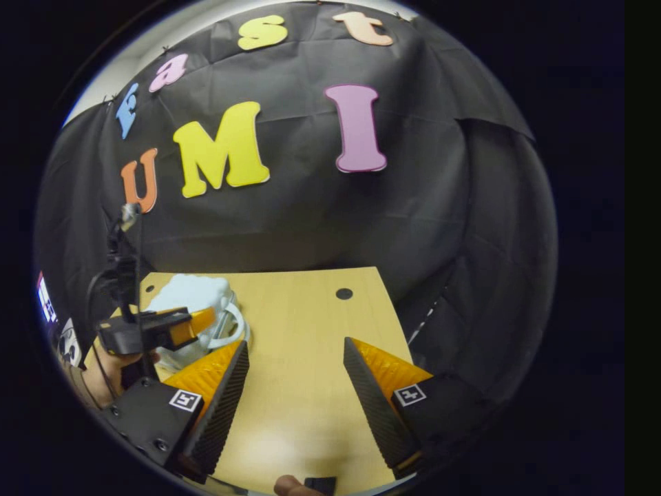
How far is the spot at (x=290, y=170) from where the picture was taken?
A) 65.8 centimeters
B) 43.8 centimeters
A
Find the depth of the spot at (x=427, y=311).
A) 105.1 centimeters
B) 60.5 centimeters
A
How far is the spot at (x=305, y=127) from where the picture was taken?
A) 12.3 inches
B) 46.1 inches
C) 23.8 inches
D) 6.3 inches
C
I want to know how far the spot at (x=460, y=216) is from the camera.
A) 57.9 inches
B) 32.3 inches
B
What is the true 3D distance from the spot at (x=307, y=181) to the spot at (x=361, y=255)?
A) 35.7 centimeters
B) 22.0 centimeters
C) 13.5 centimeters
A
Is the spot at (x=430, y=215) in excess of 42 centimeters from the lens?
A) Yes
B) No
A
